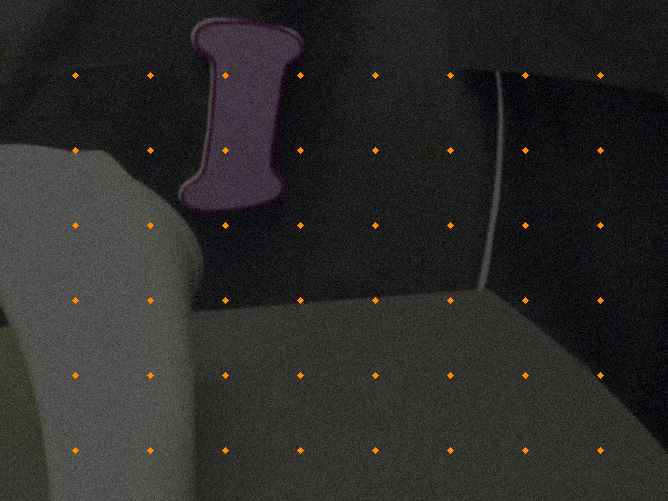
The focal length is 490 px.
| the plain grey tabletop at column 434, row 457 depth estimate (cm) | 21.6 |
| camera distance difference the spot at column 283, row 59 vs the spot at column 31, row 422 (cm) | 40.8 |
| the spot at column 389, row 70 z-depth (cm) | 64.2 |
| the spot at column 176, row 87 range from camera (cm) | 55.3 |
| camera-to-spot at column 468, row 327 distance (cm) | 35.6 |
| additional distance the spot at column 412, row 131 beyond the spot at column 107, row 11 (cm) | 19.8 |
